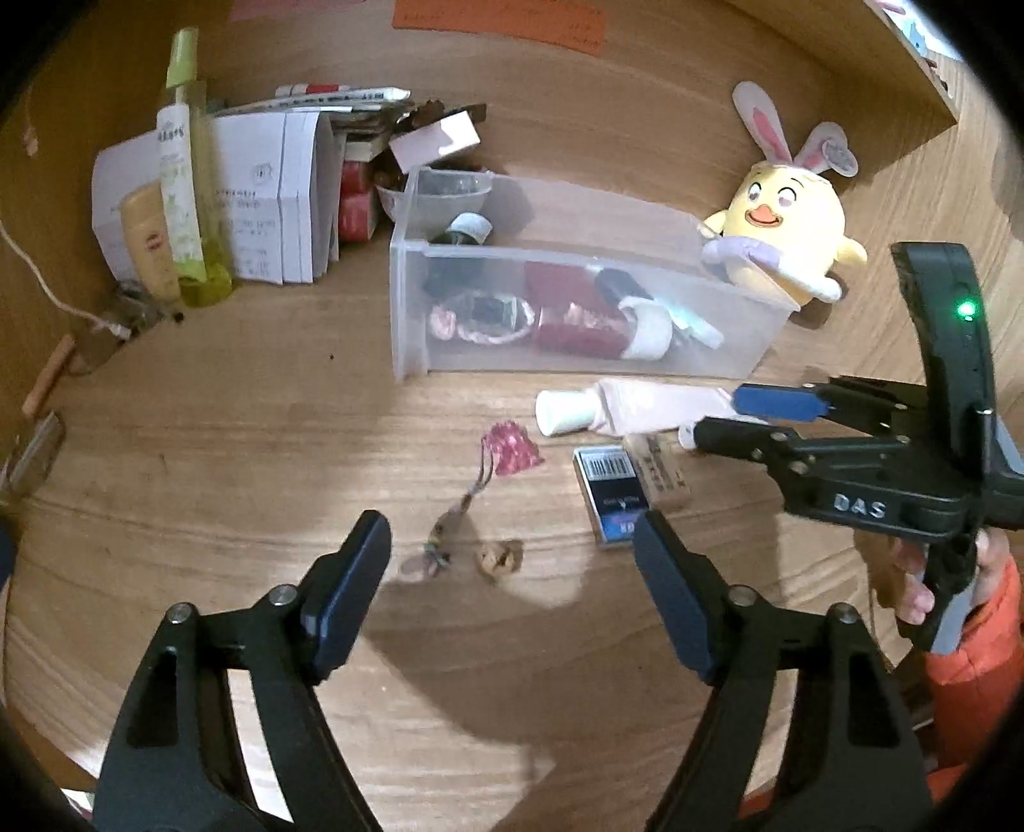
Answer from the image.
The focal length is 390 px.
A robot reported the pink charm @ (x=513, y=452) as the less distant object compared with the yellow bunny plush. Was that report accurate?
yes
Always grabbing the leftmost remaining item in view, which of the pink charm or the yellow bunny plush gets picked second?
the yellow bunny plush
If a tracker's offset is estimated x minus true x (rightward positive), and it put the estimate on the yellow bunny plush when the truth was the pink charm, is the offset positive or negative?
positive
Imagine walking toward the camera from a point far beyond both objects along its line of sight. Which would you reach second, the pink charm or the yellow bunny plush?
the pink charm
